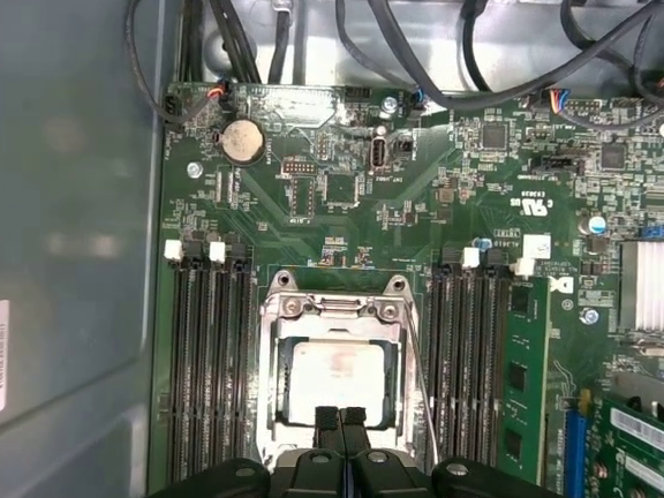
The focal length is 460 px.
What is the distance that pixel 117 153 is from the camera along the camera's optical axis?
0.18 m

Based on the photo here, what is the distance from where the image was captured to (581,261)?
0.737ft

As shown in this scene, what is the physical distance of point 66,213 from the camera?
146 millimetres

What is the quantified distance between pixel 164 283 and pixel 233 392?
0.06 m

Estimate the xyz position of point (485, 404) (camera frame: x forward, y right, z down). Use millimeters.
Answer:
(219, 73, 74)

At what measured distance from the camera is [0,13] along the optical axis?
0.11 m

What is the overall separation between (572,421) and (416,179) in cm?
13.6

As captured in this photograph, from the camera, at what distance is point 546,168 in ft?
0.73

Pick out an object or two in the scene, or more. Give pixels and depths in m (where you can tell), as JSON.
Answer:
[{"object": "wire lever", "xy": [420, 362]}, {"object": "cpu cover", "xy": [339, 306], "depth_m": 0.216}]

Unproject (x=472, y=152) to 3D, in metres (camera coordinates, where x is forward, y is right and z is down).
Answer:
(0.225, 0.068, -0.047)

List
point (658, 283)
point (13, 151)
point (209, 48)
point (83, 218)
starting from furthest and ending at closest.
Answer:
point (209, 48)
point (658, 283)
point (83, 218)
point (13, 151)

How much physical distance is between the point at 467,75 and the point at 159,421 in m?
0.23

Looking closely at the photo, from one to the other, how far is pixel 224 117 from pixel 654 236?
8.44 inches

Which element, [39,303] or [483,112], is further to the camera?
[483,112]

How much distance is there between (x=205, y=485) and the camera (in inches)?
3.88

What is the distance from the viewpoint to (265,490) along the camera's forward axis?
103mm

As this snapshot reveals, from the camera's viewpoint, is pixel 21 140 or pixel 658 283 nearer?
pixel 21 140

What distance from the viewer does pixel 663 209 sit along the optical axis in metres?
0.23
